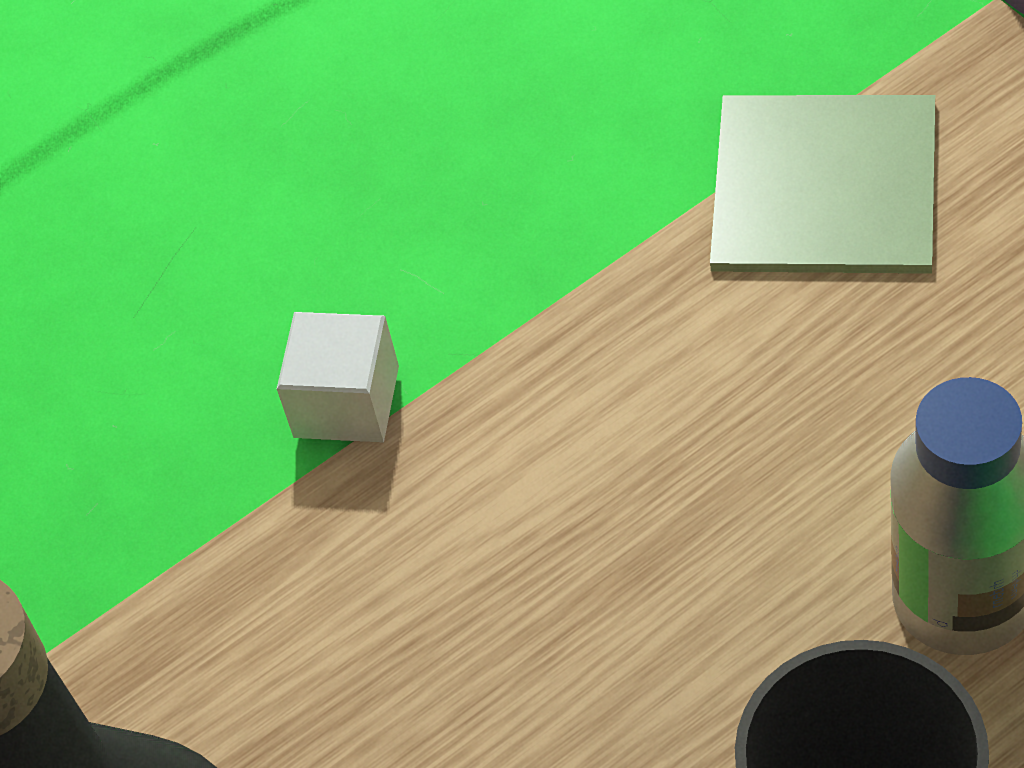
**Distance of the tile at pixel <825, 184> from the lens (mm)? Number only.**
933

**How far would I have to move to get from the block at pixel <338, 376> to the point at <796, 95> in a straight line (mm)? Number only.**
205

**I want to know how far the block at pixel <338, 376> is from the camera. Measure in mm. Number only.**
879

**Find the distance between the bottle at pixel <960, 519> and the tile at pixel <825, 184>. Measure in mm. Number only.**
198

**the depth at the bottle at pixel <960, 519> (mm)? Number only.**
769

